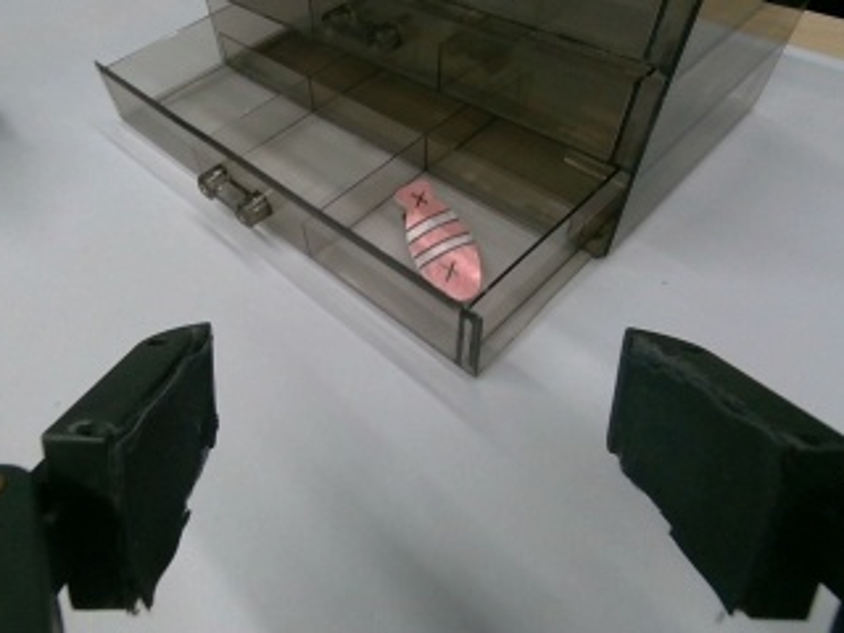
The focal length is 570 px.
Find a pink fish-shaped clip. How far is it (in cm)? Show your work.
Location: (439, 238)
Edge pixels: (411, 255), (466, 228)
Span in the image = sqrt((466 - 411)^2 + (255 - 228)^2) = 61 px
Real span: about 2.3 cm
Distance = focal length * real span / span in the image = 570 * 2.3 / 61 = 21.5 cm
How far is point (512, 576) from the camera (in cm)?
14.3
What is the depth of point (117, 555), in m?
0.07
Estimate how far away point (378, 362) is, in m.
0.19
